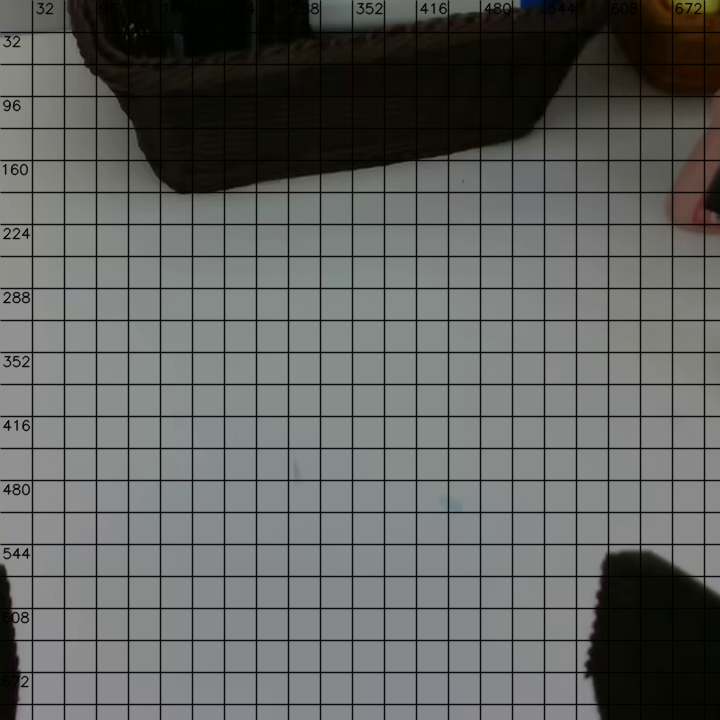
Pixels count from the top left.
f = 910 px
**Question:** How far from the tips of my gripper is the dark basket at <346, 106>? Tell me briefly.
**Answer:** Looks like 0.417 metres.

